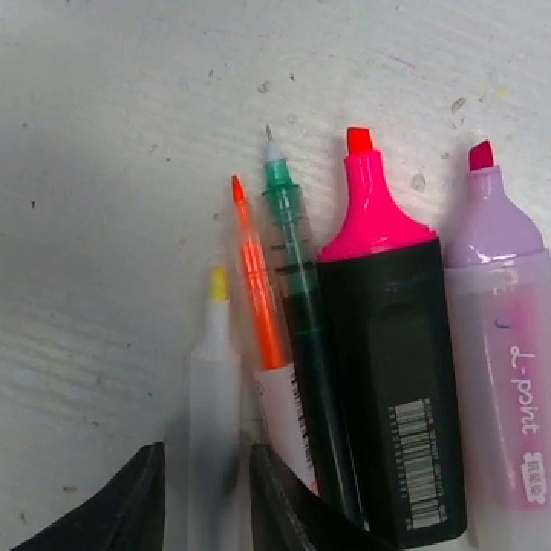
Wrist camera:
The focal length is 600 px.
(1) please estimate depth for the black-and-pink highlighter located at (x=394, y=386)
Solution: 136 mm
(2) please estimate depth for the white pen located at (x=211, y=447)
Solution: 152 mm
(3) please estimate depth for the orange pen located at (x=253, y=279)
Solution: 140 mm
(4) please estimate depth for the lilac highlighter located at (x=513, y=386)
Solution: 135 mm
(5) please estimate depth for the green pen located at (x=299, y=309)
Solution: 139 mm
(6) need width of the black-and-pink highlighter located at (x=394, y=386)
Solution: 26 mm
